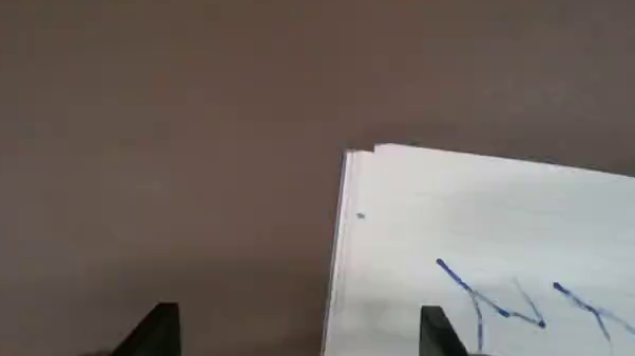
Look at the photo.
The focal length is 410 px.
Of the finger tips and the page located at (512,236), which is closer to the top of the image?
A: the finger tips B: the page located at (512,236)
B
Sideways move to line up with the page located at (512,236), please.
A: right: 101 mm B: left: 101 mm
A
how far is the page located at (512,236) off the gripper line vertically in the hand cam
up: 16 mm
